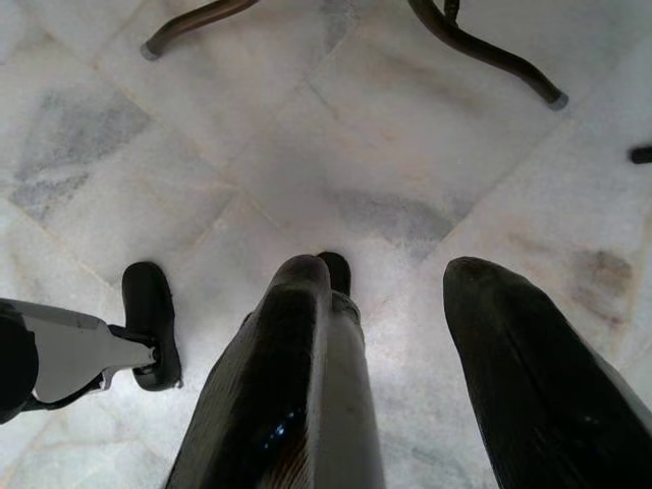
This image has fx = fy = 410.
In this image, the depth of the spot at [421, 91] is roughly 618 millimeters.
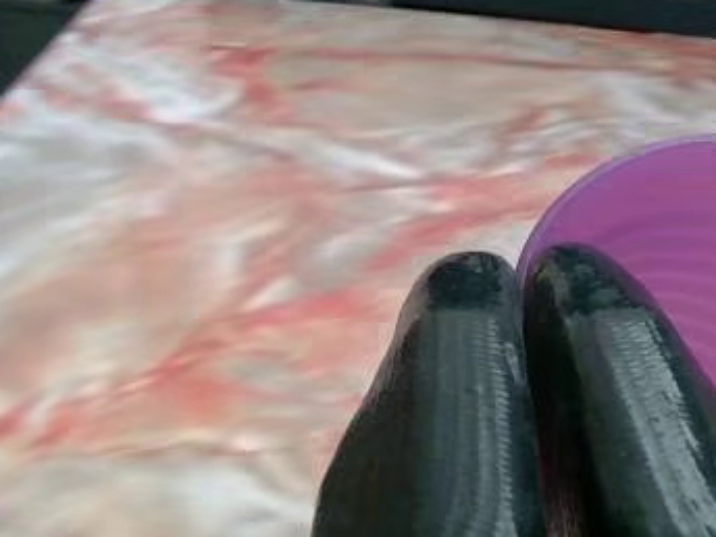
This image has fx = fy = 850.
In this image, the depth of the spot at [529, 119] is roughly 574 millimeters.
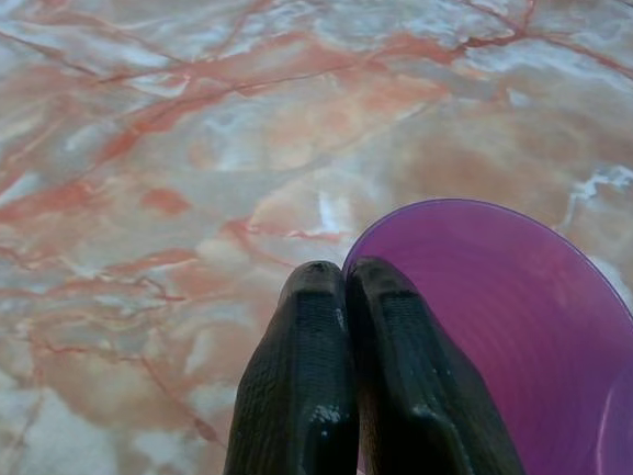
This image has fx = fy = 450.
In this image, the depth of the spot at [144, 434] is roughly 175 millimeters.
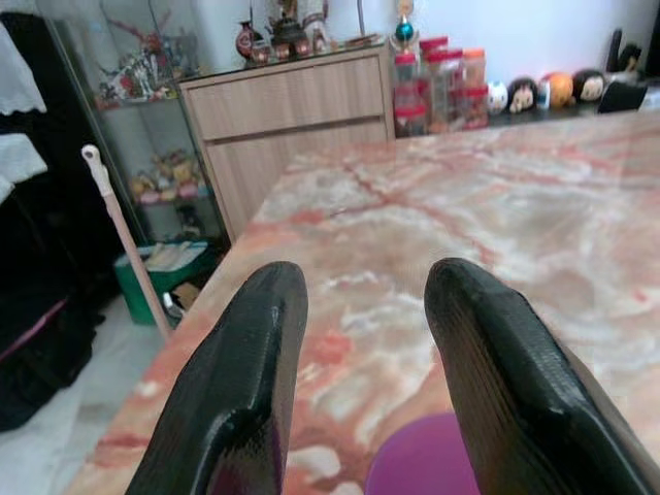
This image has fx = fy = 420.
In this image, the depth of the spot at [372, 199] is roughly 626 millimeters.
